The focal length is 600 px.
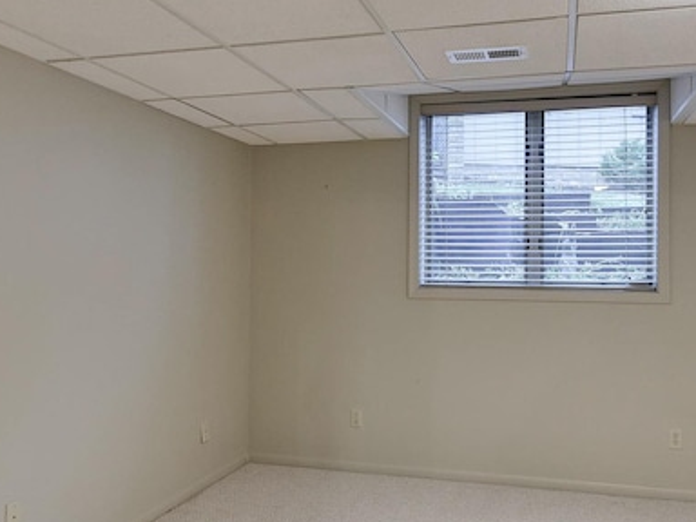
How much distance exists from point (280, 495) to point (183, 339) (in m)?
1.11

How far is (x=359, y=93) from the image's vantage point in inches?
116

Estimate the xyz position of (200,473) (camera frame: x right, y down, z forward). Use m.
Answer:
(-0.91, 1.33, 3.78)

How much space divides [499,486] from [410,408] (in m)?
0.75

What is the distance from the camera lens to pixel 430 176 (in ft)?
13.1

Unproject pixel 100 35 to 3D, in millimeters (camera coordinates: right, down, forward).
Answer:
(-868, -796, 2287)

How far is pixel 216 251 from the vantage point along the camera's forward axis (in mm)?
3983

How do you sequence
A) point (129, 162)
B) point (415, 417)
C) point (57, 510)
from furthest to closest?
point (415, 417)
point (129, 162)
point (57, 510)

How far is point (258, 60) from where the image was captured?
250 centimetres

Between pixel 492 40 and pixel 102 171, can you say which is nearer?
pixel 492 40

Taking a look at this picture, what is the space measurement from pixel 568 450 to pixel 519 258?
124 centimetres

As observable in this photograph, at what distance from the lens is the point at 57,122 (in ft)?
9.16

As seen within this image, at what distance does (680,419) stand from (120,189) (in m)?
3.37

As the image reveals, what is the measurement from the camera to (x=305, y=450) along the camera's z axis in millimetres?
4159

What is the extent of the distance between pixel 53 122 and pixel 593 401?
321 cm

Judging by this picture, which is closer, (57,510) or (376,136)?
(57,510)

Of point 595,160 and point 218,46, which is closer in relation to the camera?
point 218,46

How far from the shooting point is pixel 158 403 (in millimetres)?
3432

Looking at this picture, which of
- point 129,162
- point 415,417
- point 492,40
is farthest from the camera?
point 415,417

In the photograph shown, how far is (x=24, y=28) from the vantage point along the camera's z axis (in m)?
2.26

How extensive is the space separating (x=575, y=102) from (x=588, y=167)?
406 millimetres

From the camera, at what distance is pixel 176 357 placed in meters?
3.59

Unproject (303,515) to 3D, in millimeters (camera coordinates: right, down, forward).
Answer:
(-242, 1427, 3314)
